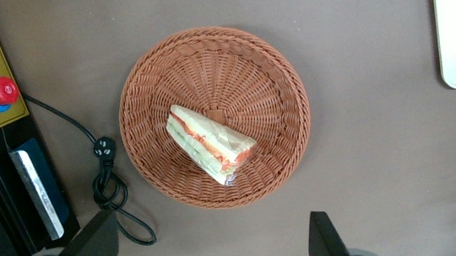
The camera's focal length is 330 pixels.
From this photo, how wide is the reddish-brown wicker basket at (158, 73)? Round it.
0.29 meters.
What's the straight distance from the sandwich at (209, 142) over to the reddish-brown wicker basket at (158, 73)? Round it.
0.14 meters.
